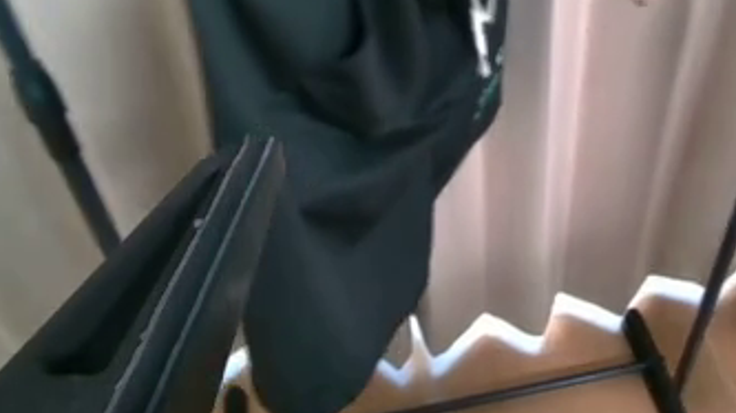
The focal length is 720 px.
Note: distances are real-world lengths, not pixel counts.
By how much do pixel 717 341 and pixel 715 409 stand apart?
0.157m

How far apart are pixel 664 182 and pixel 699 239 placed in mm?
228

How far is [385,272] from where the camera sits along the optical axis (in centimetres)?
72.7

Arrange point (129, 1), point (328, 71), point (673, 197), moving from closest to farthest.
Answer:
point (328, 71) → point (129, 1) → point (673, 197)

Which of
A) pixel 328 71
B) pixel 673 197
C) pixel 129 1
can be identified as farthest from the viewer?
pixel 673 197

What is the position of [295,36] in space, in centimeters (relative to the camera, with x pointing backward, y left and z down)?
(-49.7, 4.7, -11.5)

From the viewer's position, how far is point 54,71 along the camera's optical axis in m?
0.891

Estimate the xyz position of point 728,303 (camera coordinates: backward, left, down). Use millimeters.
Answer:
(-1433, -755, 206)

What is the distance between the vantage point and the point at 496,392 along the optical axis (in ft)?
4.429

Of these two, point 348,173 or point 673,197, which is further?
point 673,197

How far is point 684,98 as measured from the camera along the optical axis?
1.058m

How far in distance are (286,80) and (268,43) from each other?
0.036 meters

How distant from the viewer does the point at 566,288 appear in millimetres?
1438

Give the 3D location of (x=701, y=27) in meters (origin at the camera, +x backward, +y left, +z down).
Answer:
(-0.965, -0.473, -0.256)

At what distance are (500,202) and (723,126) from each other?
1.314 feet

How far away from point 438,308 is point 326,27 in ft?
2.803

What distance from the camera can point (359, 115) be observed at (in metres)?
0.589

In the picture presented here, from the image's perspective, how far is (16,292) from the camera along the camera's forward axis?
117.8cm

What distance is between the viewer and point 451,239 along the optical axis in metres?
1.181

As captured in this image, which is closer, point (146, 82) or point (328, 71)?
point (328, 71)

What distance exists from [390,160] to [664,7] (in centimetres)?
51.6

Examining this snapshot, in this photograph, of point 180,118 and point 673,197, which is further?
point 673,197

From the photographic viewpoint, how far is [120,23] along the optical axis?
2.837 ft
